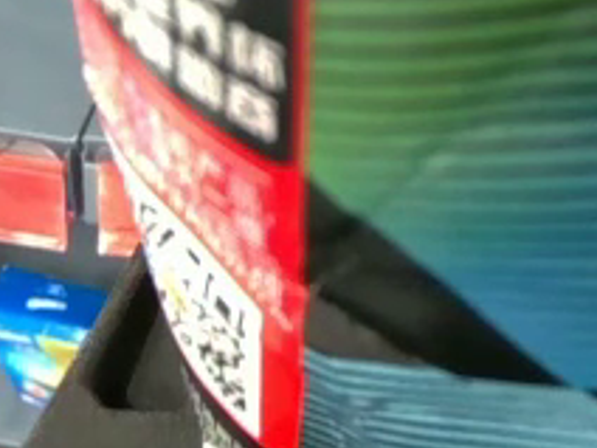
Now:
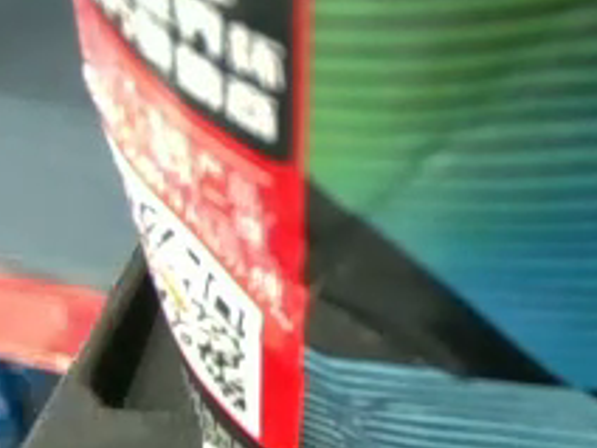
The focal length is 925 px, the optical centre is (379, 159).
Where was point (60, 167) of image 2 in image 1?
out of view
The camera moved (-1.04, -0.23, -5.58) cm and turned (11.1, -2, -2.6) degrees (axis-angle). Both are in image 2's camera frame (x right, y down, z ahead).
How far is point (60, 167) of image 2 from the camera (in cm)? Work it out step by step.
In image 1: out of view, so can't triangulate
Depth ≈ 49.1 cm
